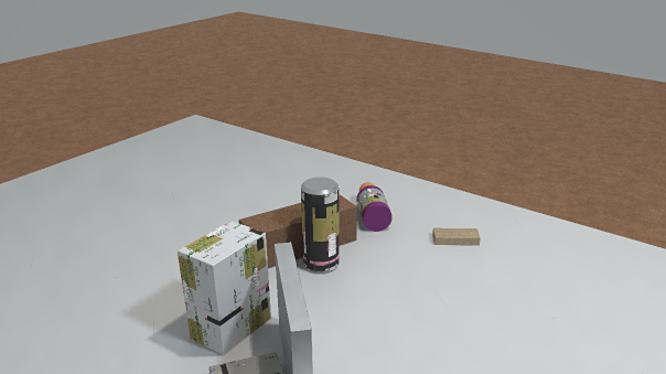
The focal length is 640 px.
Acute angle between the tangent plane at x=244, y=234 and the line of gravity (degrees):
90
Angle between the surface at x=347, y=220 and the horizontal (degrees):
90
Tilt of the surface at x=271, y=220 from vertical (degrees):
90
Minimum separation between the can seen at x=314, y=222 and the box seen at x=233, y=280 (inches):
4.7
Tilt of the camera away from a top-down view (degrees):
65
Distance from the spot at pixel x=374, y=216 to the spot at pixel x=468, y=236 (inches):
6.0
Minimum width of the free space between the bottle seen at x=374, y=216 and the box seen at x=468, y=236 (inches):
2.7
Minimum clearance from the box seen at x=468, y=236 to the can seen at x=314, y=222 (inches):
6.3
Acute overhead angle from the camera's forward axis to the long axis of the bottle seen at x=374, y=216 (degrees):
6
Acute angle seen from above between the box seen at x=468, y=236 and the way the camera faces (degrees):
88
